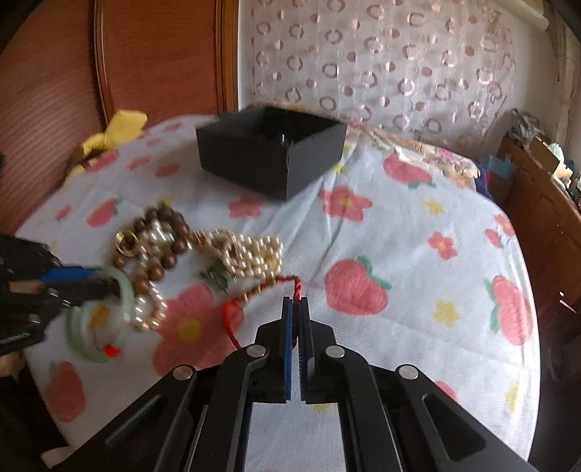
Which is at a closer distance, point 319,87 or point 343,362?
point 343,362

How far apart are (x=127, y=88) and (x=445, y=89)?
2059 mm

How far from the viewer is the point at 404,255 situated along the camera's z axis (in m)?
0.183

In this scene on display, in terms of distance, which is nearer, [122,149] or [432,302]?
[432,302]

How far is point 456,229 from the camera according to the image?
0.700 ft

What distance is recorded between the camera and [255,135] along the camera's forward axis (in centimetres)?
30.8

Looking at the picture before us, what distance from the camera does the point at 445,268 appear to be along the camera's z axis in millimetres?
174

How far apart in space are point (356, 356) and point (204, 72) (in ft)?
4.438

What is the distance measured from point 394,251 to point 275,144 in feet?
0.438

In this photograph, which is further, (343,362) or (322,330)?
(322,330)

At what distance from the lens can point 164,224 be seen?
17.0cm

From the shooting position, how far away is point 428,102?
1.435 meters

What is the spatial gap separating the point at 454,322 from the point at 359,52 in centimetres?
203.3

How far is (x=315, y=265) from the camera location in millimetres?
172

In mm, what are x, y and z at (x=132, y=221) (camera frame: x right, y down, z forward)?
(-160, -16, 199)

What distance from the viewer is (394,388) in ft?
0.202

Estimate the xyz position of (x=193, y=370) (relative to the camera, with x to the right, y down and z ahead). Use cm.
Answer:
(-3.3, 4.5, 6.5)
